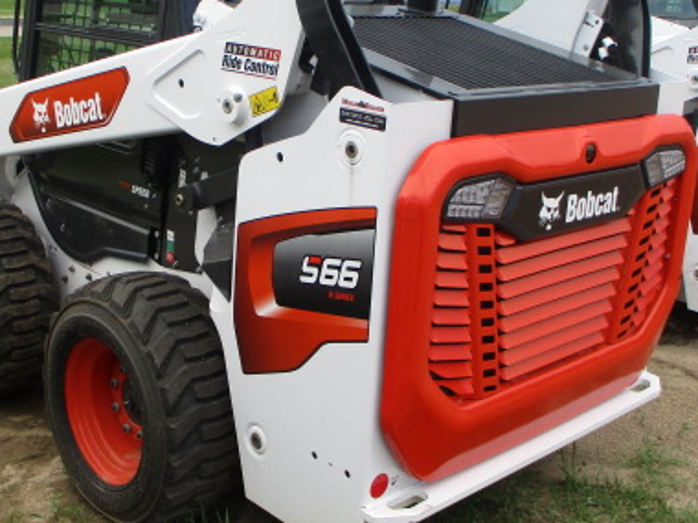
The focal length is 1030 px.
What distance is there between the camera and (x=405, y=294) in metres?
2.53

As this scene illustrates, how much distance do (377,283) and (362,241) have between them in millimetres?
110

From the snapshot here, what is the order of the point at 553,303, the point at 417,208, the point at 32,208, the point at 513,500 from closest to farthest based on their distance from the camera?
the point at 417,208 → the point at 553,303 → the point at 513,500 → the point at 32,208

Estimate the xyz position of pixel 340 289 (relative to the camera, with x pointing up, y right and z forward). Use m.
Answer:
(-0.07, -0.02, 2.61)

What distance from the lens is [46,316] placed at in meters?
3.99

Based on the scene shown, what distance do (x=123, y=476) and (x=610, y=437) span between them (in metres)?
1.93

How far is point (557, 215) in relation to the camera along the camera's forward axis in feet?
9.15

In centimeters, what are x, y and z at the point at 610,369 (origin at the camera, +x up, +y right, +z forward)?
(-33, 79, 321)

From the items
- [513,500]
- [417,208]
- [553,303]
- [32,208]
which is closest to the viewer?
[417,208]

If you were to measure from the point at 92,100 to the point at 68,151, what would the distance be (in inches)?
23.0

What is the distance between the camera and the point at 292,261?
2.73 metres

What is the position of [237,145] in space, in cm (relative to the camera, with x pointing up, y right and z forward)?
(36, -35, 316)

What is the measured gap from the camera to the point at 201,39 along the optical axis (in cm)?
297

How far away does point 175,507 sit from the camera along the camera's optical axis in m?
3.10

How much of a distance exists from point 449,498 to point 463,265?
641 mm

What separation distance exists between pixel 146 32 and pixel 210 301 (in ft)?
3.41

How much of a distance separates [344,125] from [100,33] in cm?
161

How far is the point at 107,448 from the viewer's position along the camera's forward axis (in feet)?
11.4

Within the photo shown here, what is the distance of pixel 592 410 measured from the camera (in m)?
3.36

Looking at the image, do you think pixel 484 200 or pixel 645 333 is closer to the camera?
pixel 484 200

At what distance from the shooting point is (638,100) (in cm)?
319

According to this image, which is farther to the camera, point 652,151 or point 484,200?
point 652,151

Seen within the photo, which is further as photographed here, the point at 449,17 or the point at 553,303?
the point at 449,17
